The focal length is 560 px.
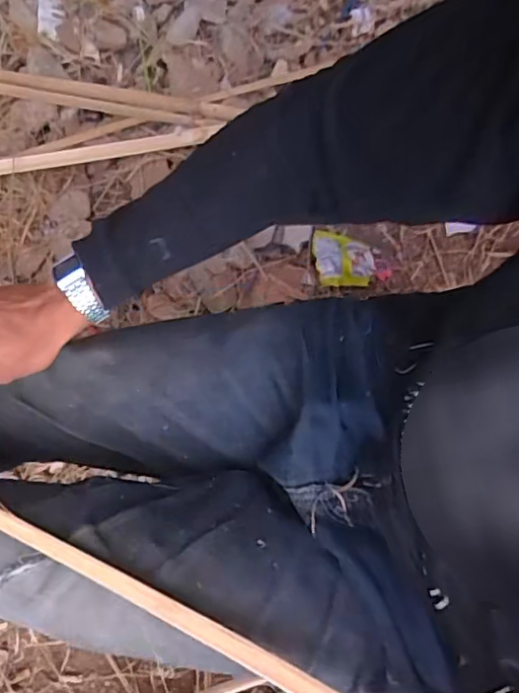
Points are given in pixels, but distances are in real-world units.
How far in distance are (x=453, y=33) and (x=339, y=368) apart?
262 mm

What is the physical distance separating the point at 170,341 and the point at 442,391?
0.241 m

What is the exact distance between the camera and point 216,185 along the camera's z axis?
434 mm

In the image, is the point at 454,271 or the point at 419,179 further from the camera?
the point at 454,271

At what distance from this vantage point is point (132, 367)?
52.7cm

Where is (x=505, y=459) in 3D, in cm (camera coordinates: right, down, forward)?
(16.1, 7.6, 41.8)

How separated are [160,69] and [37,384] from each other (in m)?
0.643

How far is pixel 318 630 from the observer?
1.448 feet

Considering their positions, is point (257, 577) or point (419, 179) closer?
point (419, 179)

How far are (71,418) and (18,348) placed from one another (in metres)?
0.110

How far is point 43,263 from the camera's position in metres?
0.813

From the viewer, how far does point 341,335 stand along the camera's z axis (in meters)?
0.526

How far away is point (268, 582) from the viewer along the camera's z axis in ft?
1.460

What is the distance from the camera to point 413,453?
439 millimetres

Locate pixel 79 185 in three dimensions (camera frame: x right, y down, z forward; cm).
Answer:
(-29.9, -26.5, 88.2)

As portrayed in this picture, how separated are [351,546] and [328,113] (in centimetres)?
32.6

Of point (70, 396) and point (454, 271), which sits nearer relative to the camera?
point (70, 396)

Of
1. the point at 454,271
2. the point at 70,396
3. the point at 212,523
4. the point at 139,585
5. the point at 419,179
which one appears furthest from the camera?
the point at 454,271

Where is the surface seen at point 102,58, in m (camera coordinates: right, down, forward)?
(-0.280, -0.506, 0.946)

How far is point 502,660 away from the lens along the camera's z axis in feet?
1.381

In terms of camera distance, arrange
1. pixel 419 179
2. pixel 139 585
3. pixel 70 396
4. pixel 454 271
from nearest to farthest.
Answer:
1. pixel 419 179
2. pixel 139 585
3. pixel 70 396
4. pixel 454 271

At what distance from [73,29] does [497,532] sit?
0.997 metres

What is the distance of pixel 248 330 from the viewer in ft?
1.719
